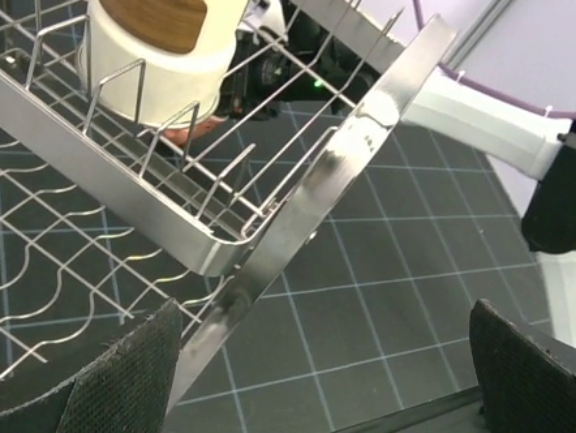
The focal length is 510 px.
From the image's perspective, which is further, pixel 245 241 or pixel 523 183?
pixel 523 183

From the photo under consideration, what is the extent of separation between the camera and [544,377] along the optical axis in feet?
0.302

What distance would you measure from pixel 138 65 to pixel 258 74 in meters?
0.401

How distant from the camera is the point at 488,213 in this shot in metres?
0.951

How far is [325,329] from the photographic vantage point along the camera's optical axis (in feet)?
2.161

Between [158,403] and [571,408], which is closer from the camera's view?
[571,408]

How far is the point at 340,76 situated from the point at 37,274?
1.200 ft

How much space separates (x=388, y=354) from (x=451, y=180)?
42.0 centimetres

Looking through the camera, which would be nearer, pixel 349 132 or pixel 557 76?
pixel 349 132

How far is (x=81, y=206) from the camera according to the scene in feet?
1.898

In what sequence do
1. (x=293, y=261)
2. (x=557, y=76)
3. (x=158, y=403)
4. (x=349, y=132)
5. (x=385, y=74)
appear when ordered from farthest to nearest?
1. (x=557, y=76)
2. (x=293, y=261)
3. (x=385, y=74)
4. (x=349, y=132)
5. (x=158, y=403)

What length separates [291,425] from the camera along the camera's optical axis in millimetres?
569

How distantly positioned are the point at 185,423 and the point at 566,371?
0.503 m

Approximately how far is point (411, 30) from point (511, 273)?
1.828ft

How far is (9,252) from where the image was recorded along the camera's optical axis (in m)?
0.515

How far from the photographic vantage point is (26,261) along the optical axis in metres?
0.514

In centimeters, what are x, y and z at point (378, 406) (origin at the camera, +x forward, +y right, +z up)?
(62.6, 11.4, -24.0)

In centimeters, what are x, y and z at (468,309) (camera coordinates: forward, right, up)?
(78.7, 28.8, -14.9)

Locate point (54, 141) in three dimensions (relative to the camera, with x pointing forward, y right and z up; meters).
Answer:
(0.226, -0.098, 0.031)

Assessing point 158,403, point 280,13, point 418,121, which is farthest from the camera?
point 280,13

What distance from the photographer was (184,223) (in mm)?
219

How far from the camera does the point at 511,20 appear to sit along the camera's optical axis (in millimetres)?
1078

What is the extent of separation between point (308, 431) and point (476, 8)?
0.956 m
